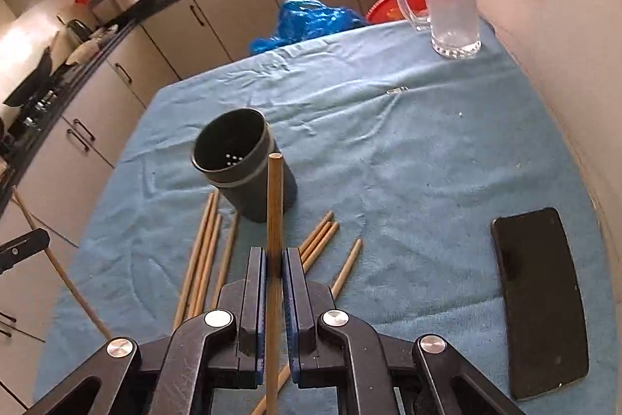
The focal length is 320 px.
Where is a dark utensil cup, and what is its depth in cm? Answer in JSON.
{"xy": [233, 147], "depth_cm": 33.6}
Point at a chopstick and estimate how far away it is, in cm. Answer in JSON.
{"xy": [344, 274], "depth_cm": 26.8}
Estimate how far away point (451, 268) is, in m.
0.230
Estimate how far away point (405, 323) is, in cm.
22.0
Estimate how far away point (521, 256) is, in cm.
19.6
